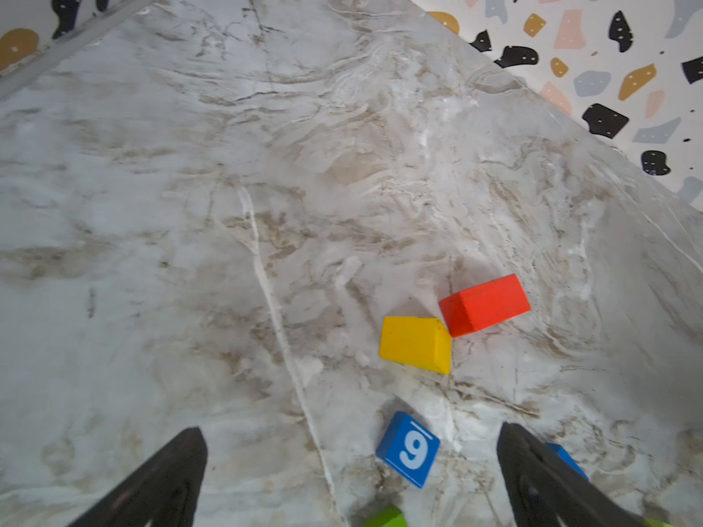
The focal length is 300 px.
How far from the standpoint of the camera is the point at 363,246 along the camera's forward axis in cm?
24.1

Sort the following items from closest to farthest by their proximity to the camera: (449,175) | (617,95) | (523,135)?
(449,175) → (523,135) → (617,95)

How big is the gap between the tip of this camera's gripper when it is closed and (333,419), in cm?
10.6

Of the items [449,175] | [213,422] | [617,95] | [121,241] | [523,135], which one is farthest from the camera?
[617,95]

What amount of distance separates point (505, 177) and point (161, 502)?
1.178 feet

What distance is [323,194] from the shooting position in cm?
24.8

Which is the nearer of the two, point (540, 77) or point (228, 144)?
point (228, 144)

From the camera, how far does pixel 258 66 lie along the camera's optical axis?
276 mm

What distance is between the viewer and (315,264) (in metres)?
0.224

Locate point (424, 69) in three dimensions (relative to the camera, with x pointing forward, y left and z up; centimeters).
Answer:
(34.6, -8.3, 20.6)

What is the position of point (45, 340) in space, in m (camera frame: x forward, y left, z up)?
(0.163, 0.169, -0.040)

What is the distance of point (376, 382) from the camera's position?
20.5 cm

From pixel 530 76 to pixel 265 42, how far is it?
0.360m

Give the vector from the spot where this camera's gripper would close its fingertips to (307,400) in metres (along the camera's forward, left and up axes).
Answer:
(0.097, 0.029, -0.028)

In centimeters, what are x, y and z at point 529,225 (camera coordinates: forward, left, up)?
(30.7, -18.5, 3.6)

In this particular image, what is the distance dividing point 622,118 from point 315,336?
507mm

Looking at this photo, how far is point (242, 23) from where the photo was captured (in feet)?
0.948

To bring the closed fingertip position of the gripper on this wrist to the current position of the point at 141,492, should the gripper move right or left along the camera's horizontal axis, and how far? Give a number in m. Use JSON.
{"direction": "left", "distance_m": 0.049}

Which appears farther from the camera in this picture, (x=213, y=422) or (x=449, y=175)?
(x=449, y=175)

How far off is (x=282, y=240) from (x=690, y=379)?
426 millimetres

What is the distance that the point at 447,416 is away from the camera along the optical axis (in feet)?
0.691

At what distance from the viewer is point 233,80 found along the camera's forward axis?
0.263 meters

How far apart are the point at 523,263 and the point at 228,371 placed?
272mm

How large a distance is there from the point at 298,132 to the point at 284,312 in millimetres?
150

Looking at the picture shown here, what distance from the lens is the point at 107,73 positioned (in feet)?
0.760

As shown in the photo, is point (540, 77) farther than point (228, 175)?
Yes

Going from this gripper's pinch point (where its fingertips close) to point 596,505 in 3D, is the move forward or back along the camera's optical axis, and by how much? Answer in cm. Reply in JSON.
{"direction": "back", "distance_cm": 3.3}
